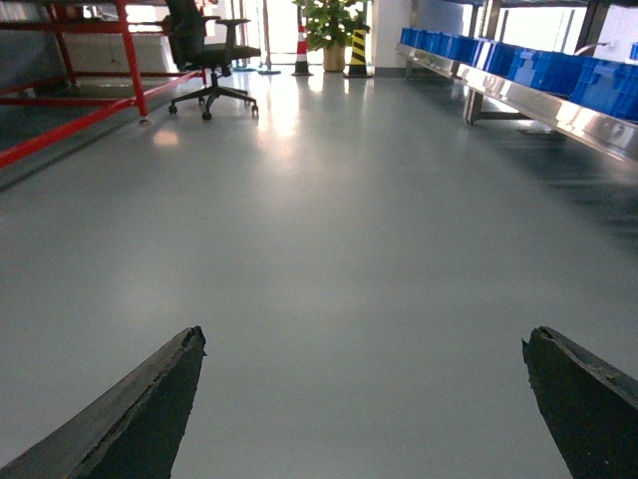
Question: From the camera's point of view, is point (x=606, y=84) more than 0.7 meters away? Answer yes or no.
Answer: Yes

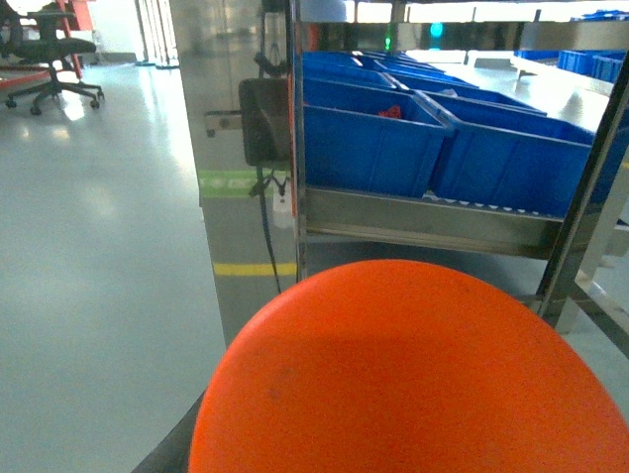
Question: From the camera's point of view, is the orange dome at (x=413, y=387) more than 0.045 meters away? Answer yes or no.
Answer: Yes

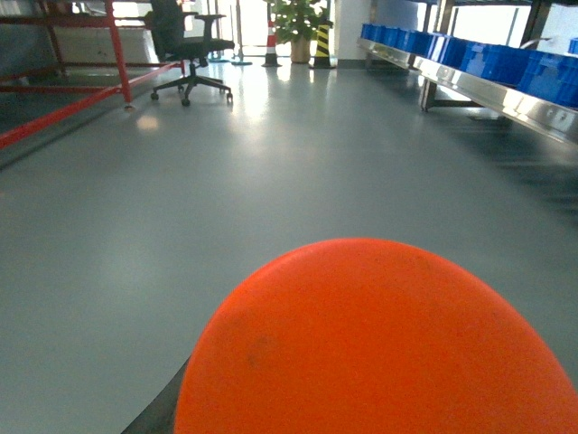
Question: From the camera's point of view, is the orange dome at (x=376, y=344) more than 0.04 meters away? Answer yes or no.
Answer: Yes

